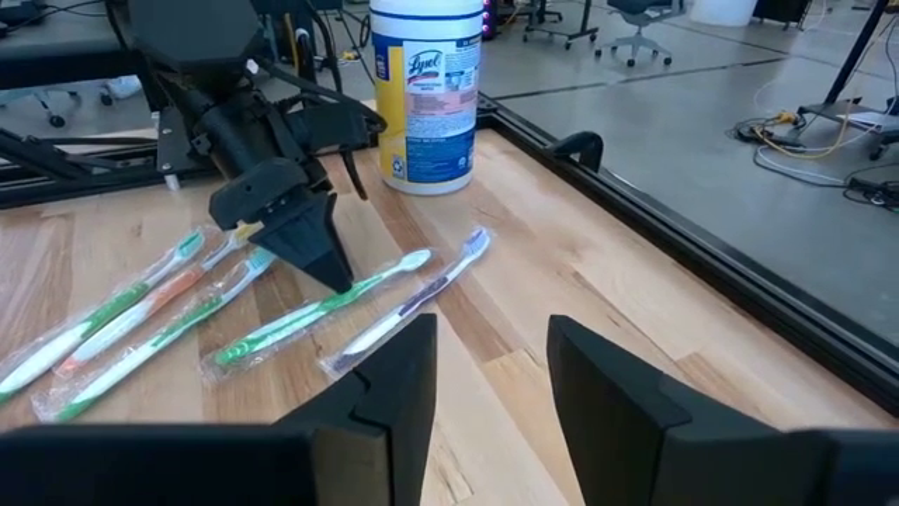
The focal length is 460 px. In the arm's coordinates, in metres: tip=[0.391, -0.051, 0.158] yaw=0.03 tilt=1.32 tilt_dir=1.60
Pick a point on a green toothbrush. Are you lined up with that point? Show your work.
Green toothbrush: at (306, 315)
Going straight down, the gripper lands: below the image
Error right in the image: about -0.120 m
Error up in the image: about 0.181 m
Image right, in the arm's axes = (cos(yaw), sin(yaw)) = (cos(0.03), sin(0.03)) = (1.000, 0.030)
Image up, in the arm's axes = (-sin(yaw), cos(yaw)) = (-0.030, 1.000)
Move = error right * image right + error up * image up = -0.120 * (1.000, 0.030) + 0.181 * (-0.030, 1.000) = (-0.125, 0.177) m
Target = tip + move = (0.391, -0.051) + (-0.125, 0.177) = (0.266, 0.126) m
Distance to move = sqrt((-0.125)^2 + 0.177^2) = 0.217 m
Lined up (within 0.02 m)? 0.217 >= 0.02, so no
